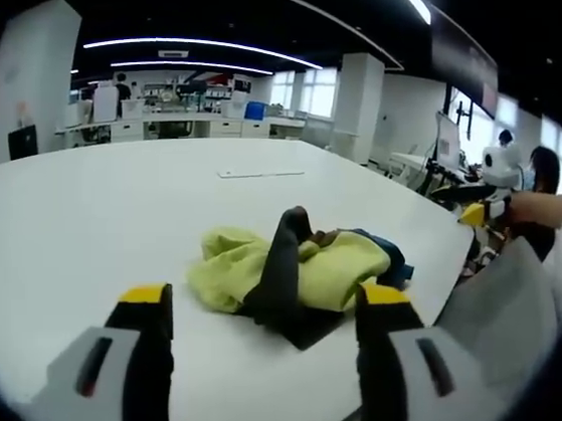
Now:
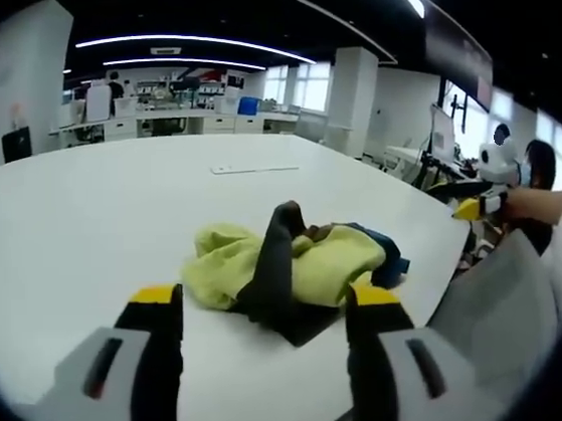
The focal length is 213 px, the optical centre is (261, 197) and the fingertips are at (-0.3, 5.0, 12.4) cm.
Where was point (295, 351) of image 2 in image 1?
[299, 354]
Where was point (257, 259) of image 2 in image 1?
[265, 263]
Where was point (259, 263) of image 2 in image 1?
[266, 267]
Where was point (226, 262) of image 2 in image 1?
[233, 266]
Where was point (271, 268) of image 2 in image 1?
[279, 272]
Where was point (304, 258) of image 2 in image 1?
[310, 263]
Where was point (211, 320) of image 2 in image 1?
[217, 322]
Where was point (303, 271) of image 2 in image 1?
[309, 276]
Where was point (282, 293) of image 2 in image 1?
[288, 297]
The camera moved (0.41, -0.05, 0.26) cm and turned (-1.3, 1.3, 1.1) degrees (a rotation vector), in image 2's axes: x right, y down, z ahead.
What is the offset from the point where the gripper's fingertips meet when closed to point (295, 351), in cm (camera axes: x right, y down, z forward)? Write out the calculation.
In image 1: (299, 354)
Lens distortion: too large to triangulate
Depth by eye: about 17.4 cm
Right of the camera: about 3.4 cm
Down from the camera: about 15.8 cm
From the fingertips = (right, down, depth) - fingertips = (3.4, 15.8, 17.4) - (-0.3, 5.0, 12.4) = (3.7, 10.8, 5.0) cm
Would the fingertips close on that exact spot? no
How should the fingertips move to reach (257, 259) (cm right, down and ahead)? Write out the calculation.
In image 1: (265, 263)
Lens distortion: small
Without the rotation = (265, 263) rotated by (1.3, -1.3, -1.1) degrees = (261, 258)
Parallax in x = 261 - 257 = 4 px, too small to triangulate
Depth by eye: about 21.6 cm
Right of the camera: about -0.4 cm
Down from the camera: about 6.5 cm
From the fingertips = (right, down, depth) - fingertips = (-0.4, 6.5, 21.6) - (-0.3, 5.0, 12.4) = (-0.1, 1.5, 9.2) cm
Would the fingertips close on that exact spot? no
